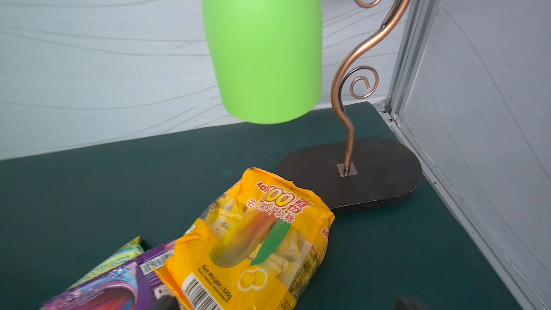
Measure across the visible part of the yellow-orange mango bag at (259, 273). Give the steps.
True span ≈ 14.0 cm
Endpoints: (192, 226), (297, 299)
Apparent span = √((297 - 192)² + (299 - 226)²) = 128 px
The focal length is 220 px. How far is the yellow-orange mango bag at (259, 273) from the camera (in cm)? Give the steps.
Depth = focal length · true span / apparent span = 220 · 14.0 / 128 = 24.1 cm
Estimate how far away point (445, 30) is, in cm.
37.8
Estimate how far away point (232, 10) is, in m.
0.137
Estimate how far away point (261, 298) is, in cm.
20.7
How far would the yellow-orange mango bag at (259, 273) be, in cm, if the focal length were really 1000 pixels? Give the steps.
Depth = focal length · true span / apparent span = 1000 · 14.0 / 128 = 109.4 cm
